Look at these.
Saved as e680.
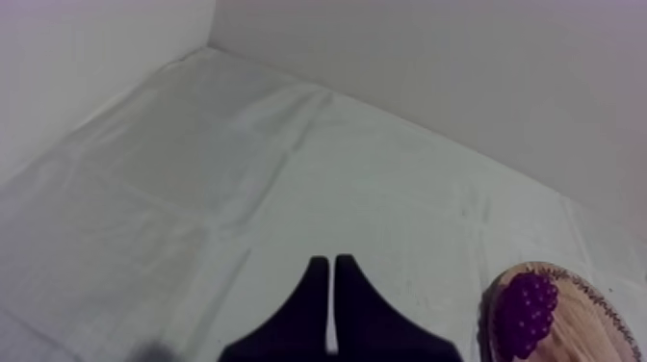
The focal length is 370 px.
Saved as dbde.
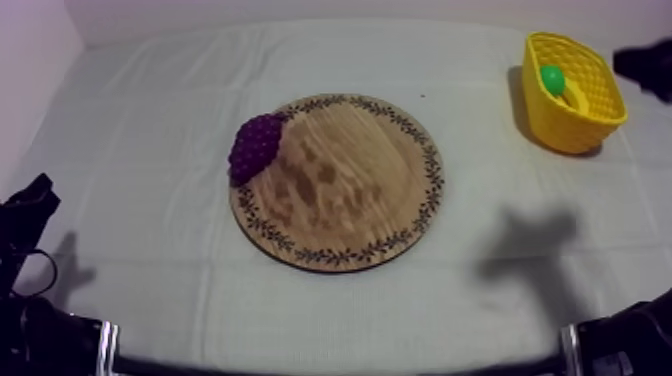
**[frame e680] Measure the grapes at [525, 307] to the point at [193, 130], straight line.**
about 18.0 in

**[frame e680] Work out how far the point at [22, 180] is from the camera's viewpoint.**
about 12.4 in

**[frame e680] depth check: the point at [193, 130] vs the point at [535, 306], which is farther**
the point at [193, 130]

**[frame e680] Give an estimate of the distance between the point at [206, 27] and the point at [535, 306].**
about 27.3 in

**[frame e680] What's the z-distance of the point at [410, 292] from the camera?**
about 14.9 in

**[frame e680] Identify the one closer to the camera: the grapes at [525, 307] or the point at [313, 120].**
the grapes at [525, 307]

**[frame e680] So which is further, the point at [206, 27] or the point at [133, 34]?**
the point at [206, 27]

